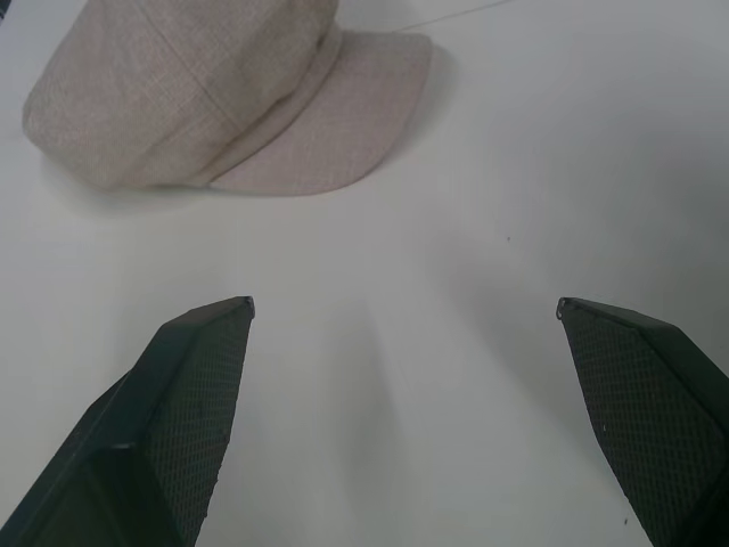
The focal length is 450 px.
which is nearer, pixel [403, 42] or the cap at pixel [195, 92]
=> The cap at pixel [195, 92]
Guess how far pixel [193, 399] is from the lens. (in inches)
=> Approx. 2.7 inches
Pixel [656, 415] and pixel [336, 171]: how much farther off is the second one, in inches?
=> Approx. 6.1 inches
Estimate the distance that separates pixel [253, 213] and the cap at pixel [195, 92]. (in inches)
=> Approx. 2.3 inches
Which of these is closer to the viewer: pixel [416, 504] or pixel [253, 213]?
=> Pixel [416, 504]
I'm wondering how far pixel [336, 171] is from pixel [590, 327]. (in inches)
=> Approx. 6.3 inches
